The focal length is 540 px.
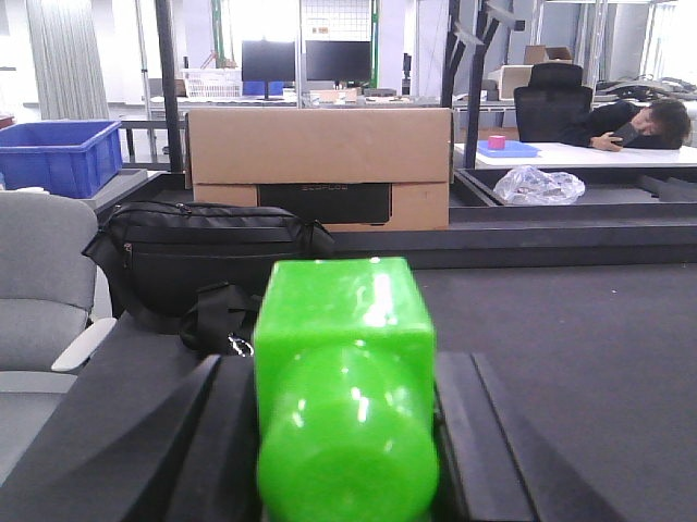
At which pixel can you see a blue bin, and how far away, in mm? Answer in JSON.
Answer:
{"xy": [54, 151], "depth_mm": 1367}

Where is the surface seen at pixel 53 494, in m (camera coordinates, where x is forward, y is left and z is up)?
(0.067, 0.035, -0.032)

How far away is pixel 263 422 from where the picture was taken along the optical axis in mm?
85

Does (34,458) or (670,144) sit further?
(670,144)

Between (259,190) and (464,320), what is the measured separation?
15.75 inches

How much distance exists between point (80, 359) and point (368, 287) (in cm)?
100.8

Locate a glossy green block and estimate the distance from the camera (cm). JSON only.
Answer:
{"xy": [342, 325], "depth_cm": 8.8}

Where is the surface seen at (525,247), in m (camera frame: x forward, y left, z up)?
(0.959, -0.336, -0.018)

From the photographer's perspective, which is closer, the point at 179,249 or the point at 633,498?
the point at 633,498

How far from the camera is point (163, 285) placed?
766 millimetres

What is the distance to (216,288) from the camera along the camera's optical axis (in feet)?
2.30

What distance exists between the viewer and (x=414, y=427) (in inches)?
3.09

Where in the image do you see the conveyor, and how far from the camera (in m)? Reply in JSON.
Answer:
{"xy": [577, 349], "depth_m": 0.706}

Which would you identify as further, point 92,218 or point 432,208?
point 92,218

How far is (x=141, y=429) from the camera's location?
0.08 m

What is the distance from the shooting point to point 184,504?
7.2cm

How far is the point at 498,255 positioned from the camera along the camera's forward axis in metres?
0.96

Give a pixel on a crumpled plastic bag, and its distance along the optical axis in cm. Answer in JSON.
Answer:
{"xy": [533, 184], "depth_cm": 166.6}

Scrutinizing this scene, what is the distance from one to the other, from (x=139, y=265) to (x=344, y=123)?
1.310 feet

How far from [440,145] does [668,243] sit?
1.476 ft

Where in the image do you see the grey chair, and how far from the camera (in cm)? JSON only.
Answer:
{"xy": [38, 284], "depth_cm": 113.5}

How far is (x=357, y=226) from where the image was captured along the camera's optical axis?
948mm
